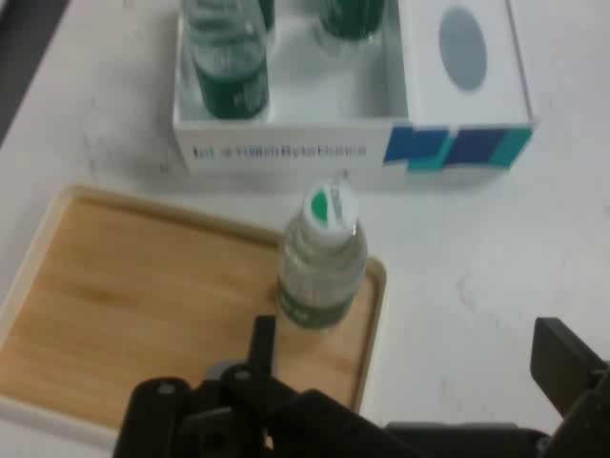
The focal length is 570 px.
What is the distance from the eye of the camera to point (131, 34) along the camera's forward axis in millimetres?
572

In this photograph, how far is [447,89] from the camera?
1.547 ft

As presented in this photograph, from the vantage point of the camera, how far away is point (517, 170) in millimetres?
522

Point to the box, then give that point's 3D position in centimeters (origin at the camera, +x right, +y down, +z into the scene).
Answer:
(457, 95), at (12.3, -10.7, 47.0)

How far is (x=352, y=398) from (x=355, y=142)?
20.4 cm

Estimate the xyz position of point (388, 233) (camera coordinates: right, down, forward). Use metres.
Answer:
(0.071, 0.004, 0.497)

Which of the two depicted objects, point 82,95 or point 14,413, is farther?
point 82,95

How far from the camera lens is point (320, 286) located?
1.249ft

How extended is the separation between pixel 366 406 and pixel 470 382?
3.32 inches

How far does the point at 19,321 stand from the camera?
463 millimetres

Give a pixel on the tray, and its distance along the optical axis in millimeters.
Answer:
[125,297], 471 millimeters

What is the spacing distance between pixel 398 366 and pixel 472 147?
192 mm

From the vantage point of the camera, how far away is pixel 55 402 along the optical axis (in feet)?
1.444

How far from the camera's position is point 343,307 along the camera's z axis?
16.60 inches

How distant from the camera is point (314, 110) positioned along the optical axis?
1.756ft

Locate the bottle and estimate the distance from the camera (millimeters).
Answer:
(323,262), 363 millimeters

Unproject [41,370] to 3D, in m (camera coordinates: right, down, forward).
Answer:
(-0.204, 0.110, 0.449)

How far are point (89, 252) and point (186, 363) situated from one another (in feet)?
0.415
